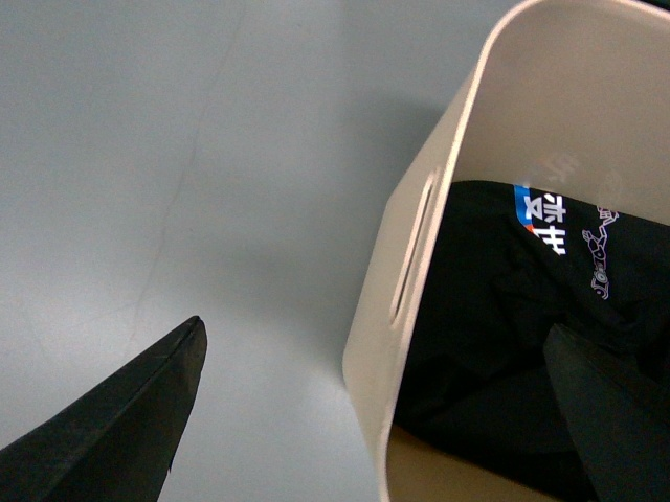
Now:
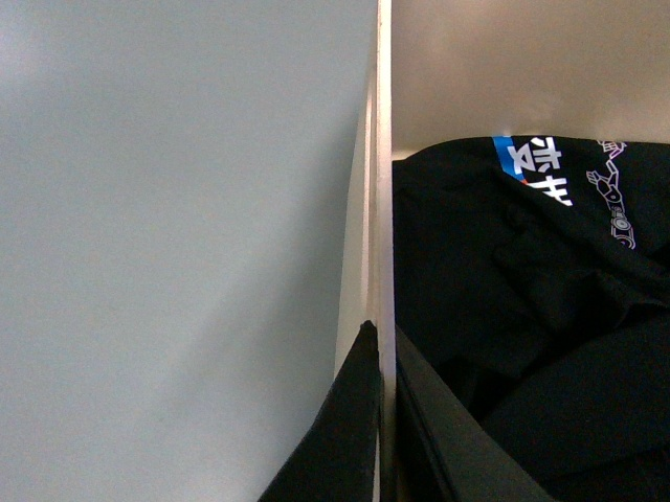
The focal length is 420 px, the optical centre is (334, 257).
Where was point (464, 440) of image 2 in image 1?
on the gripper
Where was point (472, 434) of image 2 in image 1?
on the gripper
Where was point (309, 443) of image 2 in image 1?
on the gripper
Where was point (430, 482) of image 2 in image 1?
on the gripper
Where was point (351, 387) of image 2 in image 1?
on the gripper
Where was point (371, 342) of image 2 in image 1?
on the gripper
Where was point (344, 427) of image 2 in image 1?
on the gripper
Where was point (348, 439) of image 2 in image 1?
on the gripper
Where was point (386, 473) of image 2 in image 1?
on the gripper
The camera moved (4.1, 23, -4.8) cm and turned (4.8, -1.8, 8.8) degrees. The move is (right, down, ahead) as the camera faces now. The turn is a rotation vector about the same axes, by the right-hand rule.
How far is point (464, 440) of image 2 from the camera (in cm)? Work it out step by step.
In image 1: it moves with the camera, so can't triangulate
Depth by eye ≈ 6.4 cm
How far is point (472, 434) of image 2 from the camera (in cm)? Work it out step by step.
In image 1: it moves with the camera, so can't triangulate
Depth by eye ≈ 6.5 cm
